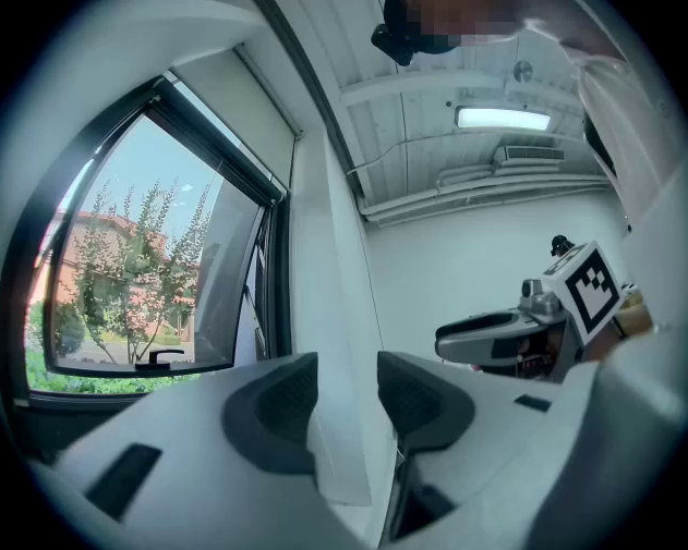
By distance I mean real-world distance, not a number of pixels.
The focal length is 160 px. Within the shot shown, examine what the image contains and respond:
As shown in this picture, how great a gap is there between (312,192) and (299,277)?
0.44 metres

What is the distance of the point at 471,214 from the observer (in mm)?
1972

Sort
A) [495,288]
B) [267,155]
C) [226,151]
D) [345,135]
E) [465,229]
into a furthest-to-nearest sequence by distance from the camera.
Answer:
1. [465,229]
2. [495,288]
3. [345,135]
4. [267,155]
5. [226,151]

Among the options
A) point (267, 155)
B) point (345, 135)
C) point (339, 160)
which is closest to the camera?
point (267, 155)

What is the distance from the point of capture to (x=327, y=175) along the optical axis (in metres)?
0.76

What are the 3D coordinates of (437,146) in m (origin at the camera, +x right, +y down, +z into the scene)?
(1.072, -1.482, 1.437)

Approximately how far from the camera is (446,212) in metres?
2.07

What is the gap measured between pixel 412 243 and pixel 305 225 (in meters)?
1.87

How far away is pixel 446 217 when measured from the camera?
2.10 meters

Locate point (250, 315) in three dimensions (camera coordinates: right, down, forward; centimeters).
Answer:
(-38.7, 16.7, 61.7)

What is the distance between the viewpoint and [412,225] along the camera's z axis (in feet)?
7.37

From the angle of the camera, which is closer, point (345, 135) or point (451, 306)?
point (345, 135)

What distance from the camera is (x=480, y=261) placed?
178.9 centimetres

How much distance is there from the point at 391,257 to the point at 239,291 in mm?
1980

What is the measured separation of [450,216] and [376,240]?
3.853 feet

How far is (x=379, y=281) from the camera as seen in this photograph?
220.7 cm

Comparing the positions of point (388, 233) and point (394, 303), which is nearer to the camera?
point (394, 303)

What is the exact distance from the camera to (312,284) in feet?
2.06

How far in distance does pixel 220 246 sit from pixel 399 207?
1984 millimetres

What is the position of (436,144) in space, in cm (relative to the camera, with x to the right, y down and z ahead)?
(104.6, -148.9, 141.3)

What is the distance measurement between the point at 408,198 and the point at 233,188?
1860mm

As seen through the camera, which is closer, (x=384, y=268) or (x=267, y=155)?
(x=267, y=155)

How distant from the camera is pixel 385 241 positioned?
91.77 inches
